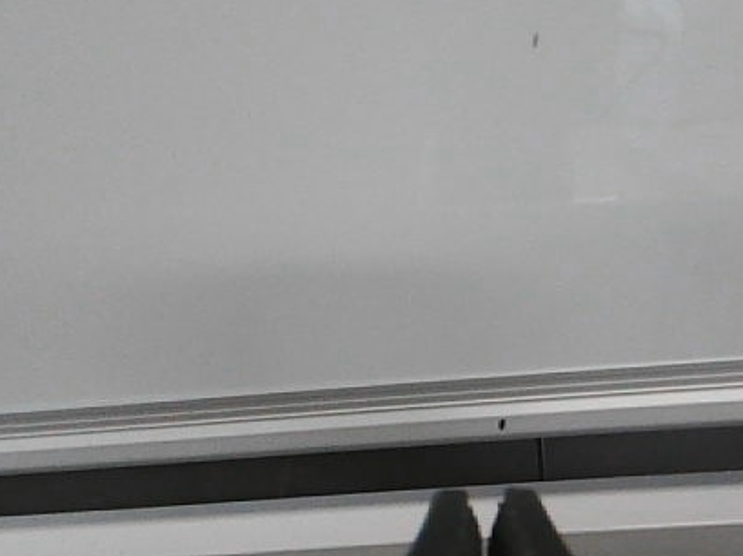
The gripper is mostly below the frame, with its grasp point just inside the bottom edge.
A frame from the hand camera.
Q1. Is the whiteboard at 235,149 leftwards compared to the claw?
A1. yes

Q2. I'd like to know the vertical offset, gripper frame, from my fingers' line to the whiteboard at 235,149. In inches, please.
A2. up by 1.1 inches

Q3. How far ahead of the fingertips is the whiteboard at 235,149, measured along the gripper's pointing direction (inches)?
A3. ~5.0 inches

